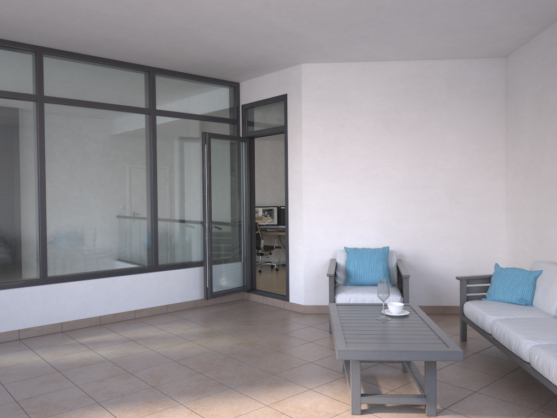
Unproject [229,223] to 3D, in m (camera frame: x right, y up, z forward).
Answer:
(-0.63, -0.18, 6.20)

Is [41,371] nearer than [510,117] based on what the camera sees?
Yes

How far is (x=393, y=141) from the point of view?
5.60m

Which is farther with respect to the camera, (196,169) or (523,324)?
(196,169)

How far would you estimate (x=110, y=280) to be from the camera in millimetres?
5354

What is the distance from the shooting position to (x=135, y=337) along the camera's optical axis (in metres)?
4.78

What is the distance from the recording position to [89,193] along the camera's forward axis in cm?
525

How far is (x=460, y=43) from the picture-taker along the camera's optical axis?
496 centimetres

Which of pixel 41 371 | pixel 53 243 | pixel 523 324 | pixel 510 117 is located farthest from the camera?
pixel 510 117

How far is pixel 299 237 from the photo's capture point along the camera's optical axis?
573cm

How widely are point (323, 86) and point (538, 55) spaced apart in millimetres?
2190

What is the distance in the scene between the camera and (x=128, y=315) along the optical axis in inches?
216

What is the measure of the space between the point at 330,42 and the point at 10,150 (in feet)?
10.9

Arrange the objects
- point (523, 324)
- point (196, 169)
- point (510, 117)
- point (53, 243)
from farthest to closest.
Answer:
point (196, 169), point (510, 117), point (53, 243), point (523, 324)

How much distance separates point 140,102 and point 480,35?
3.67 m

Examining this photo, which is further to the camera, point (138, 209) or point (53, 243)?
point (138, 209)

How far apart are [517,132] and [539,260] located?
1.40 metres

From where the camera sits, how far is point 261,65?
5.69m

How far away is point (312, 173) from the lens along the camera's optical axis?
18.6 ft

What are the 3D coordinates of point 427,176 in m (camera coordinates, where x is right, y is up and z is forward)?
(1.70, 0.37, 5.58)

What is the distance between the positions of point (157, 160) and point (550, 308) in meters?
4.28

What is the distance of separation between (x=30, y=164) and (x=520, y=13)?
15.6 feet

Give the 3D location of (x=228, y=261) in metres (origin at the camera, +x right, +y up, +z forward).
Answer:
(-0.64, -0.66, 6.18)
